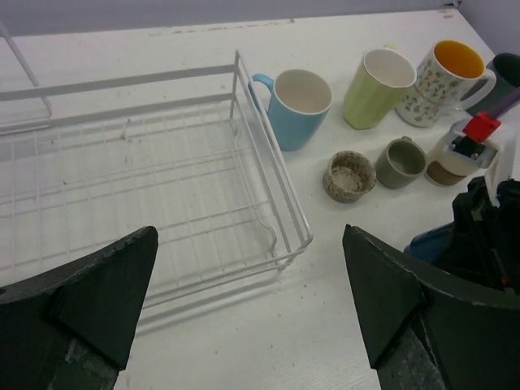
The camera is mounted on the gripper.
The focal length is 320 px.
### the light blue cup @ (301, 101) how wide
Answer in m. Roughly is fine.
My estimate is 0.09 meters.

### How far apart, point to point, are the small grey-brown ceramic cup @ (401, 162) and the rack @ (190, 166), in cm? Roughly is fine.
Looks like 33 centimeters.

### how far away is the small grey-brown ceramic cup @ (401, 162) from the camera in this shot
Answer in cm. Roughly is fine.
The camera is 51 centimeters from the small grey-brown ceramic cup @ (401, 162).

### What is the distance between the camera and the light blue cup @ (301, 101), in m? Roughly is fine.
About 0.46 meters from the camera.

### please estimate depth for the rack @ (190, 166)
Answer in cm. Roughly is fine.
It's roughly 46 centimeters from the lens.

